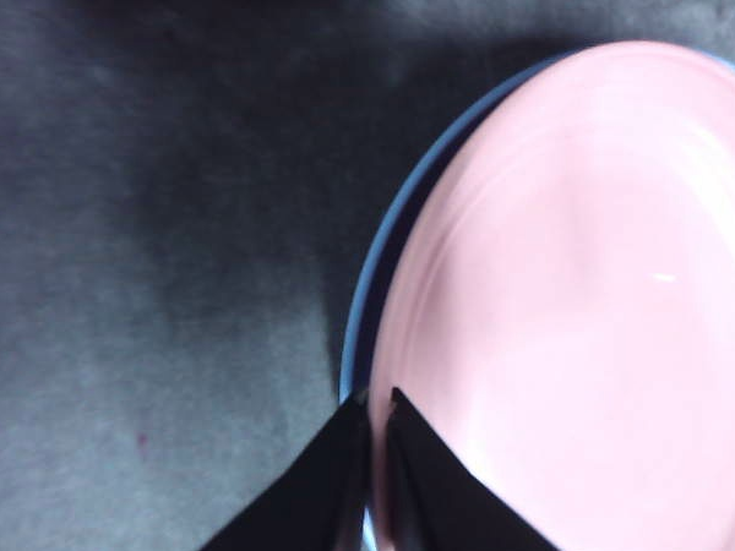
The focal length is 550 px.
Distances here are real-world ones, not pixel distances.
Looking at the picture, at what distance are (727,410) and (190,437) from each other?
179mm

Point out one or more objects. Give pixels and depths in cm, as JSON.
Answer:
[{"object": "dark grey tabletop", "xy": [150, 224], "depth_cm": 15.4}, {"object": "pink plate", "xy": [565, 323], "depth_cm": 15.6}]

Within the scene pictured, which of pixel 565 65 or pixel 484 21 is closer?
pixel 565 65

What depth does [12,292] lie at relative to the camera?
146mm

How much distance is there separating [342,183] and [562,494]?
0.109 m

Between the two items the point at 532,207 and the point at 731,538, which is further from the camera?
the point at 731,538

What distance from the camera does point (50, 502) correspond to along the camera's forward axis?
0.495 ft

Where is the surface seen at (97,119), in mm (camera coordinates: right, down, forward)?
(-71, -41, 149)

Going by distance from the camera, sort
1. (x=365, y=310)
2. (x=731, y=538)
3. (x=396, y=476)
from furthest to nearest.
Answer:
1. (x=731, y=538)
2. (x=365, y=310)
3. (x=396, y=476)

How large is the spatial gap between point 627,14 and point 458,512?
18.8 cm

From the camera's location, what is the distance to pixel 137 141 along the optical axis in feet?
0.499

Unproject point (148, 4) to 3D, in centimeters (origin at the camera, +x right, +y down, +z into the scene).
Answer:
(-5.9, -7.3, 15.1)

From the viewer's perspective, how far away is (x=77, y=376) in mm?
151

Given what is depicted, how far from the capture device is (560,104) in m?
0.148

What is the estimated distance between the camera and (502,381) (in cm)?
14.3

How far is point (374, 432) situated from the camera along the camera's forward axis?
0.108 metres

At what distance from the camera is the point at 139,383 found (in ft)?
0.509

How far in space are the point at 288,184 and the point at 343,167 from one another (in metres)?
0.018
